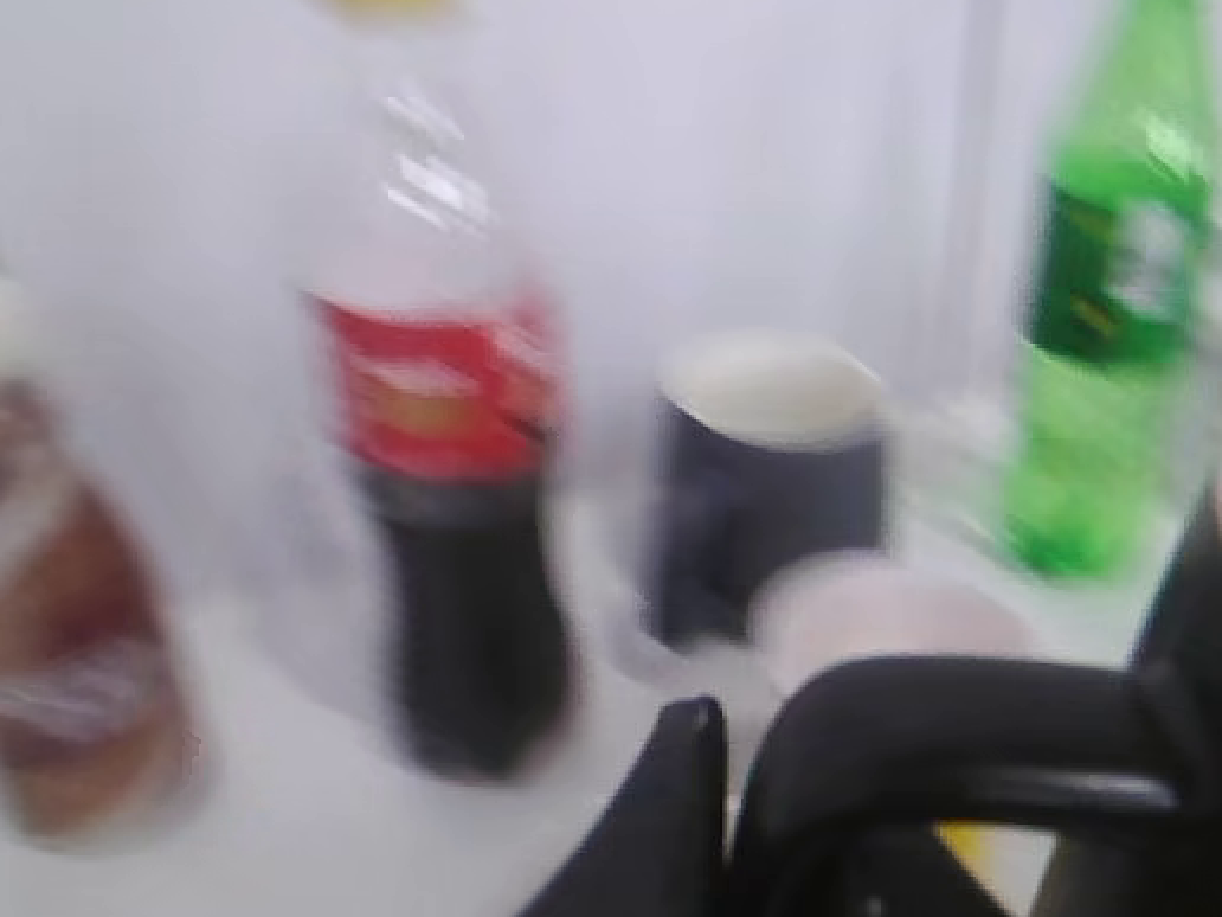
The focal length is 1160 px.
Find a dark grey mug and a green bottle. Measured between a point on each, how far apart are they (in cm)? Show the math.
Dark grey mug: pixel (773, 465), depth ≈ 39.8 cm
Green bottle: pixel (1137, 164), depth ≈ 39.1 cm
Offset across the image ≈ 15.7 cm
Depth offset = 39.8 − 39.1 = 0.7 cm
Total distance = √(offset across the image² + depth offset²) = √(15.7² + 0.7²) = 15.7 cm
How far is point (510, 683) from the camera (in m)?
0.35
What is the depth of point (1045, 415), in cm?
45.2
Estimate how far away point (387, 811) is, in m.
0.36
